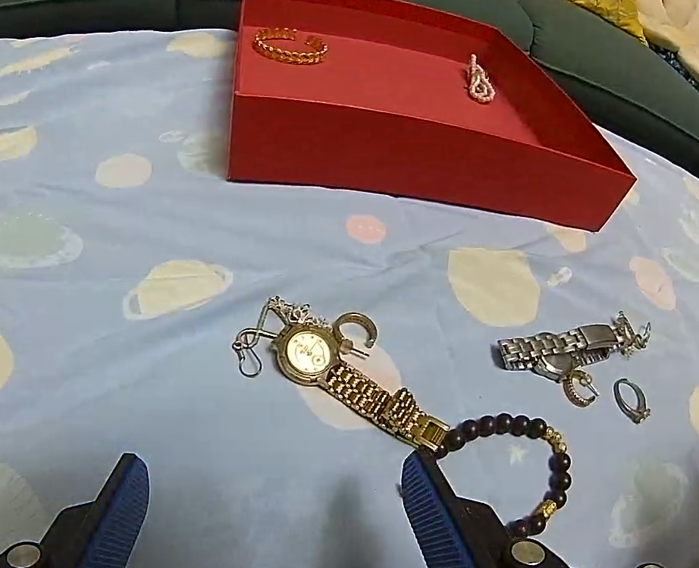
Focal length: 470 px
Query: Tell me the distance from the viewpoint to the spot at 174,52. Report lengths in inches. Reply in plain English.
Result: The spot at 174,52 lies at roughly 12.3 in from the camera.
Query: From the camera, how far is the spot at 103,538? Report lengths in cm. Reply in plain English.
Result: The camera is separated from the spot at 103,538 by 7.3 cm.
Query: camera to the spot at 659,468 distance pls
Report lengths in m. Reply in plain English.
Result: Looking through the camera, the spot at 659,468 is about 0.181 m away.
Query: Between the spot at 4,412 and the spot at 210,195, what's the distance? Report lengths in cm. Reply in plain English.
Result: The estimated distance from the spot at 210,195 to the spot at 4,412 is 13.8 cm.
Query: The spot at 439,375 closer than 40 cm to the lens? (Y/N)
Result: Y.
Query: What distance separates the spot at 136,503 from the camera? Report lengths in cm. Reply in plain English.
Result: The camera is separated from the spot at 136,503 by 9.6 cm.
